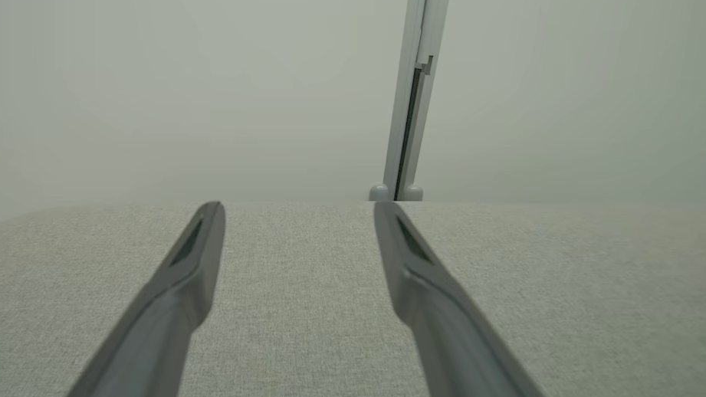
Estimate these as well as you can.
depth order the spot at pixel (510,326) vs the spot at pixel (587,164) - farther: the spot at pixel (587,164)
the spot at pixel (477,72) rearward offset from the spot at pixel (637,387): 47.8 cm
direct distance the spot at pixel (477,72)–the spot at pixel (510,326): 56.6 cm
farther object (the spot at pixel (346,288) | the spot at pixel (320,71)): the spot at pixel (320,71)
